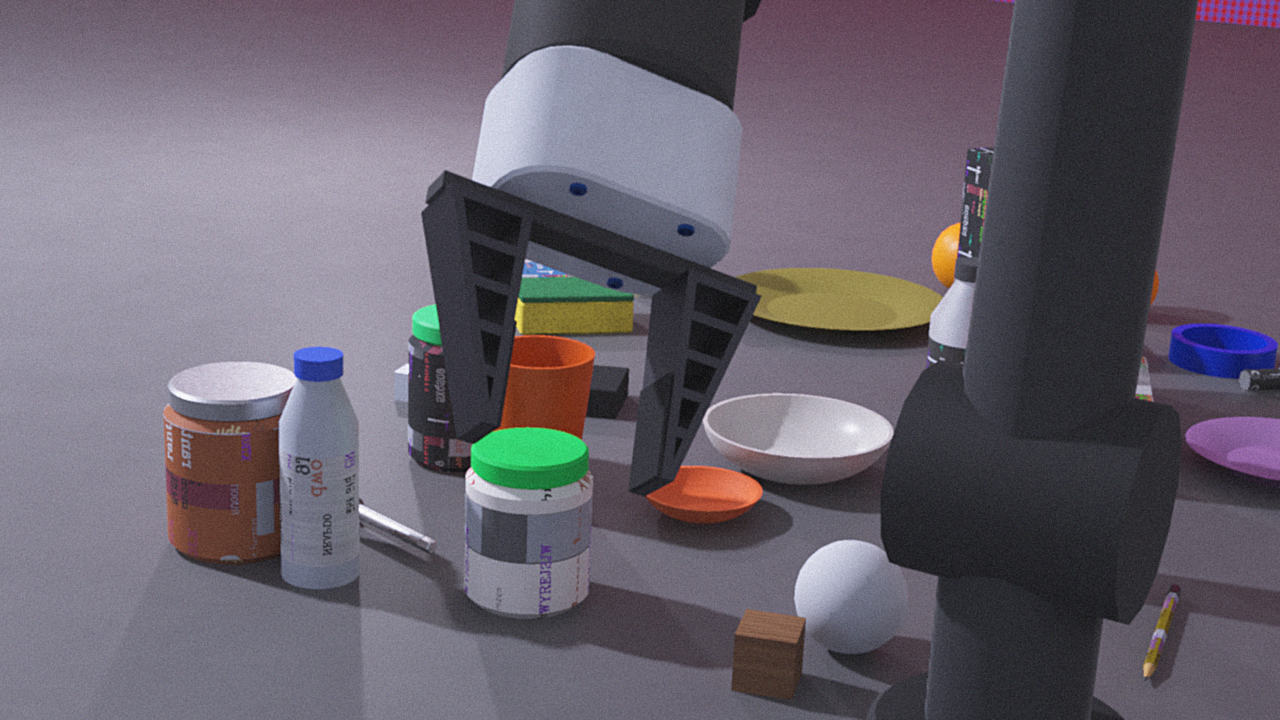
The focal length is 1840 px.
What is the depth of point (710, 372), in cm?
51.9
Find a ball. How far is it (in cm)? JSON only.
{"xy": [851, 597], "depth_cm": 105.9}
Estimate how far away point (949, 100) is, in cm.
307.6
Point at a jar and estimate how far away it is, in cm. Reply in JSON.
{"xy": [528, 523], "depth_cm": 109.5}
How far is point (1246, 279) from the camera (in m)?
2.001
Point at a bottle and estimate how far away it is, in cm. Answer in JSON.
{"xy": [319, 475], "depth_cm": 112.6}
